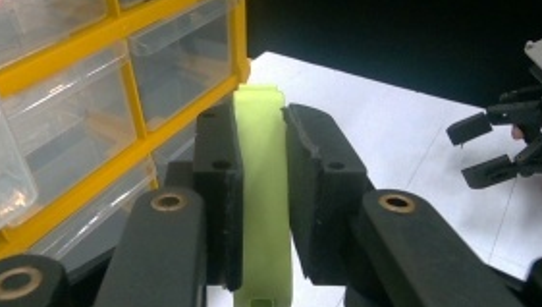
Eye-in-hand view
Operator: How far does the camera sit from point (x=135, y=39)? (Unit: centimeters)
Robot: I'd say 27.4 cm.
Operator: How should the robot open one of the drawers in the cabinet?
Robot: Pull it straight out slowly and gently, so it doesn't come loose or tip the cabinet.
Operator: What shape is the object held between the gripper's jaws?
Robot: Long, narrow and straight
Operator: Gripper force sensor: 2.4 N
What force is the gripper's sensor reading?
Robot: The gripper force sensor reads 2.4 N.
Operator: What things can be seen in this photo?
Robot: Gripper jaws, green object, drawer cabinet, white table, another gripper
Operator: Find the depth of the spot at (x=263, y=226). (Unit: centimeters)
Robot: Depth: 10.3 cm.
